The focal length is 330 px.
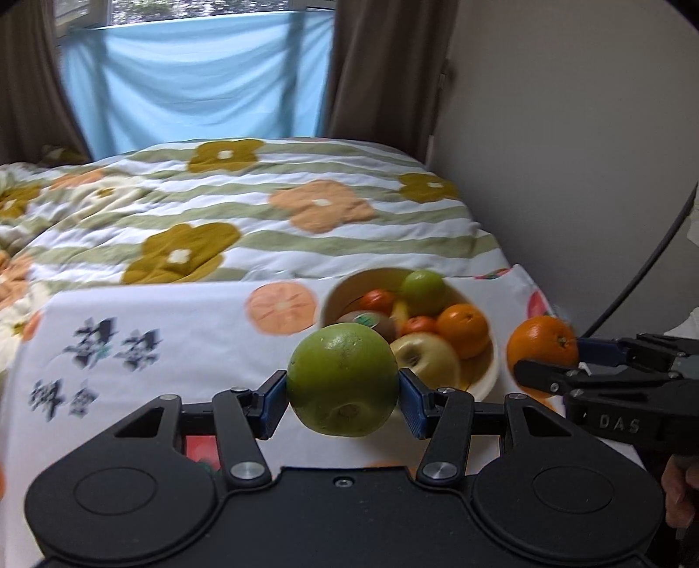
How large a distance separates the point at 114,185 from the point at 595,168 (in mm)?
1411

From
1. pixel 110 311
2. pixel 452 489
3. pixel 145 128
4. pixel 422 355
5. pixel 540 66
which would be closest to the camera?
pixel 452 489

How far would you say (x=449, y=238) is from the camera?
0.806 meters

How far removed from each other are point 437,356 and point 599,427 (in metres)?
0.156

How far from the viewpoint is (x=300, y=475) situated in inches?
2.41

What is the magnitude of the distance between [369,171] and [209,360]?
920mm

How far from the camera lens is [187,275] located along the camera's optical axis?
0.624 metres

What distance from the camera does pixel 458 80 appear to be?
1046 millimetres

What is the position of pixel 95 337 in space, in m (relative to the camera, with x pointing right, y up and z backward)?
(-0.281, -0.038, -0.289)

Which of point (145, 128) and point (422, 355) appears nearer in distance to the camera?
point (422, 355)

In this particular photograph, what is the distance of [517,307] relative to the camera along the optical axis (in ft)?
1.352

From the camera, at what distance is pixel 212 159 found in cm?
98.4

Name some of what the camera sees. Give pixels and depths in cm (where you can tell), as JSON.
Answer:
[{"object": "cream bowl", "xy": [485, 376], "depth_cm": 30.3}, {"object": "black cable", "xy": [646, 267]}, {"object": "white fruit-print cloth", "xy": [175, 332], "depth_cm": 31.6}, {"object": "wall", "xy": [568, 153], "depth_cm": 67.9}, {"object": "flowered quilt", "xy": [245, 210], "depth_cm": 79.1}, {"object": "yellow apple", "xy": [426, 357], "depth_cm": 25.2}]

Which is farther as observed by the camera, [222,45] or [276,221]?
[222,45]

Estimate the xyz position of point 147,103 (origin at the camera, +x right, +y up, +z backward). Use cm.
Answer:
(-89.0, 90.7, -107.1)

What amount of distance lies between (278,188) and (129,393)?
0.758 metres

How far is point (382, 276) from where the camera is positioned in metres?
0.380

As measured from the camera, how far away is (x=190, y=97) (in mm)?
1128
